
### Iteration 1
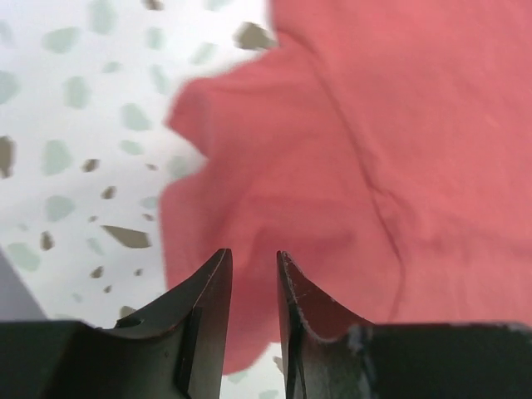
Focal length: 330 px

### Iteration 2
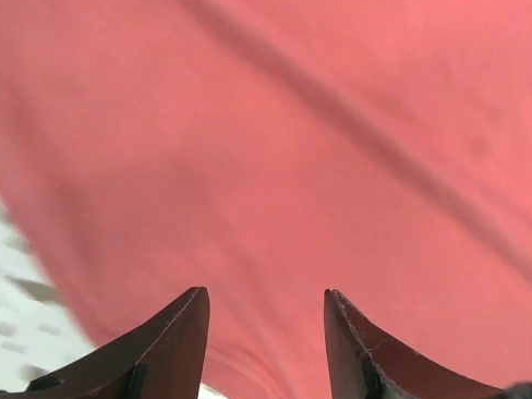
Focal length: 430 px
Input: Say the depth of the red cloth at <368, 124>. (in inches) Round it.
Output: About 10 inches.

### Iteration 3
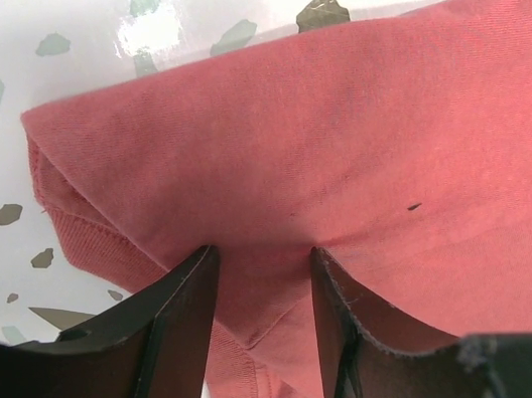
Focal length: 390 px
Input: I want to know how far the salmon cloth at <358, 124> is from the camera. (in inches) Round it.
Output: Around 5 inches.
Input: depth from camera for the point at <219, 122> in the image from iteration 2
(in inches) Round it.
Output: Around 10 inches.

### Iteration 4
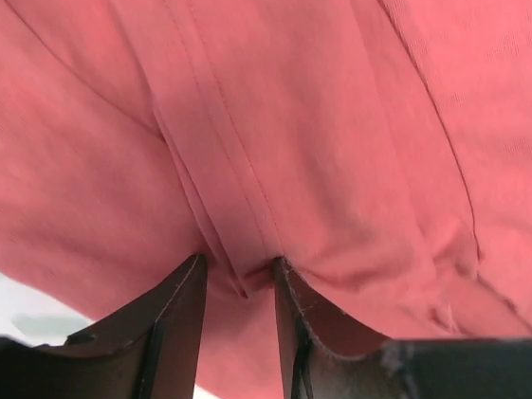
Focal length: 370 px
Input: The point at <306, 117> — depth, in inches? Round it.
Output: Maybe 5 inches.
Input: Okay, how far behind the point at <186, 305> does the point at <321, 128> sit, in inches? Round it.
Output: About 1 inch.
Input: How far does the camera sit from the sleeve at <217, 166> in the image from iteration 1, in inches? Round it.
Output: That's 8 inches.
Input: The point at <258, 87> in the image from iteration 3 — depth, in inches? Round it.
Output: It's about 5 inches away.
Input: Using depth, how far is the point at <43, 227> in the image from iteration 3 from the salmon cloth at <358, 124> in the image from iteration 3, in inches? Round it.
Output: approx 5 inches
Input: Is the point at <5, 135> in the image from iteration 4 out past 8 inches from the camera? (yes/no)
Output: No.
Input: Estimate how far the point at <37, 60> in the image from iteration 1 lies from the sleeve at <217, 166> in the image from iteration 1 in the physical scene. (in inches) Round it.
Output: Just about 5 inches.
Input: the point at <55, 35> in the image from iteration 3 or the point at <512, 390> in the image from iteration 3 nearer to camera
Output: That's the point at <512, 390> in the image from iteration 3.
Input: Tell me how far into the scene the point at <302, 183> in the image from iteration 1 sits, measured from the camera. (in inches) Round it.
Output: Approximately 8 inches.
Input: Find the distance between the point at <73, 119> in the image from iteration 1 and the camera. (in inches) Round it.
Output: It's roughly 8 inches from the lens.
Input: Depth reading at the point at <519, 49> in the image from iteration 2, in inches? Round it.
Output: Depth: 9 inches.
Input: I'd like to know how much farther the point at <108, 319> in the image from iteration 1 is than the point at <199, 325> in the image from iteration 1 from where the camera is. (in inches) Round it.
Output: Around 6 inches, I think.
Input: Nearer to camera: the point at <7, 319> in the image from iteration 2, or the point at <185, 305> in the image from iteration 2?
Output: The point at <185, 305> in the image from iteration 2 is closest.
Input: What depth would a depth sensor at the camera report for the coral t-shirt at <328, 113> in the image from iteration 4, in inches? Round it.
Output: Approximately 5 inches.
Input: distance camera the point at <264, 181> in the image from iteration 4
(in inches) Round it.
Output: About 5 inches.
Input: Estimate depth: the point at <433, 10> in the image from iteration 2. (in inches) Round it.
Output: 9 inches or so.
